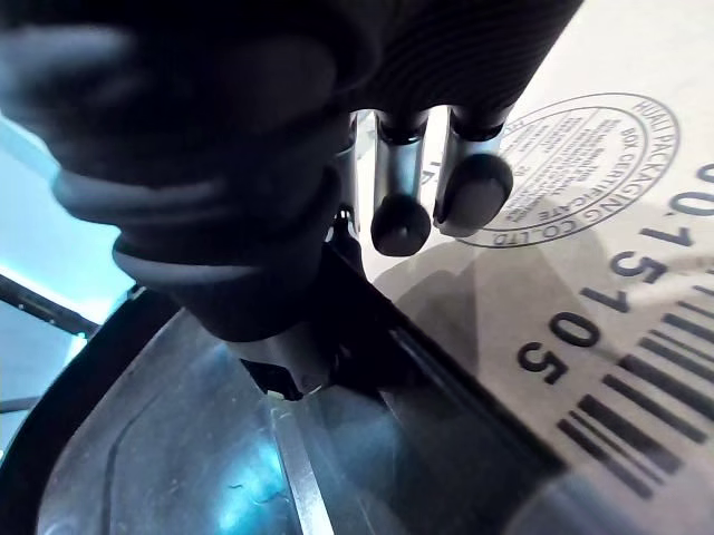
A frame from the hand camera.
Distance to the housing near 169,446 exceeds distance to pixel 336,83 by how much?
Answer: About 121 mm
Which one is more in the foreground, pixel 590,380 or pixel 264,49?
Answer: Pixel 264,49
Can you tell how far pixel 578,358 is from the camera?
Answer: About 97 mm
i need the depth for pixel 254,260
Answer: About 66 mm
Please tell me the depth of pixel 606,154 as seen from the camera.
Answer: About 125 mm
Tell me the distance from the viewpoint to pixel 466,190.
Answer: About 106 mm
